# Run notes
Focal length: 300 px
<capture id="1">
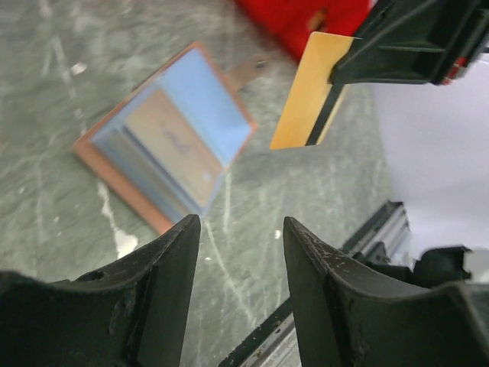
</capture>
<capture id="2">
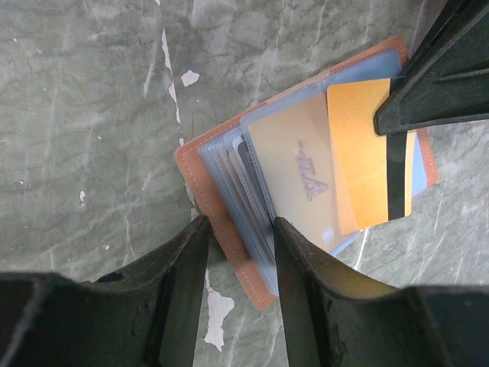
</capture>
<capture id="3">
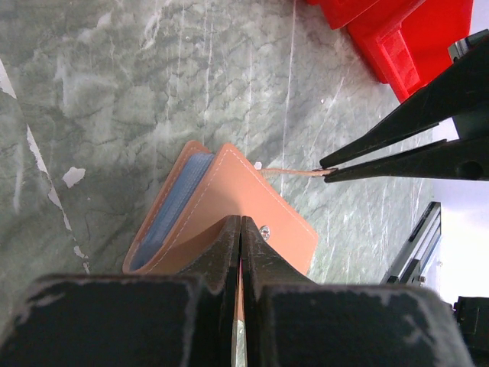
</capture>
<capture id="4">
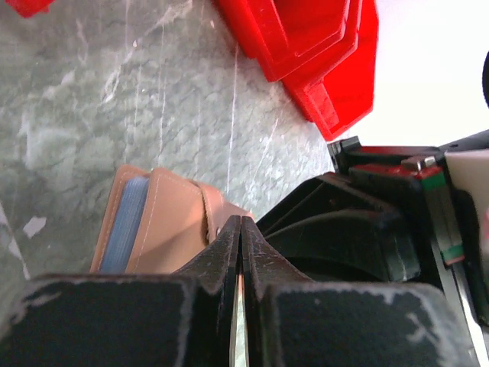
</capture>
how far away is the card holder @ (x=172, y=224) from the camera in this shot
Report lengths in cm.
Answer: 15.2 cm
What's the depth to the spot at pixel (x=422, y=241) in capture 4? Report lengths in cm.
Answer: 9.0 cm
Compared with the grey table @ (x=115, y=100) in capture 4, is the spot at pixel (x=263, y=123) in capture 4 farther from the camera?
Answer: Yes
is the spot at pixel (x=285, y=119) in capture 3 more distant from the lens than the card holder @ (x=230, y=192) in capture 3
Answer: Yes
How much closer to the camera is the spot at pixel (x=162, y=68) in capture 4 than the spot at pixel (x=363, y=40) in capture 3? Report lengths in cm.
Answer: 8.3 cm
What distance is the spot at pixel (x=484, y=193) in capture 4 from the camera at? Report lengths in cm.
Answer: 8.0 cm
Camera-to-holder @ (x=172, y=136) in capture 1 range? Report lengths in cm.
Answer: 22.7 cm
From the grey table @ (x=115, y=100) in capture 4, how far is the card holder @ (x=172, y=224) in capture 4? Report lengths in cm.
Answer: 7.0 cm
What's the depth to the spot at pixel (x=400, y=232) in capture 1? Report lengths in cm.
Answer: 65.7 cm
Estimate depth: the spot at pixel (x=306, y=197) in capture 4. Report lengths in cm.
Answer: 16.4 cm
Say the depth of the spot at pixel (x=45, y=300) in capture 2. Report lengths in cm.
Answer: 3.4 cm
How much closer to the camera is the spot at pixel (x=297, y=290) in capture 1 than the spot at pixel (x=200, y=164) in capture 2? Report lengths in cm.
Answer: 4.3 cm
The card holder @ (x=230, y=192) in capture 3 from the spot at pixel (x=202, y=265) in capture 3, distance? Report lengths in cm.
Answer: 6.4 cm
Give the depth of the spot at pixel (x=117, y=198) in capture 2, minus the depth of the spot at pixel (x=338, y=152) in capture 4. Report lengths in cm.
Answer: -2.8 cm
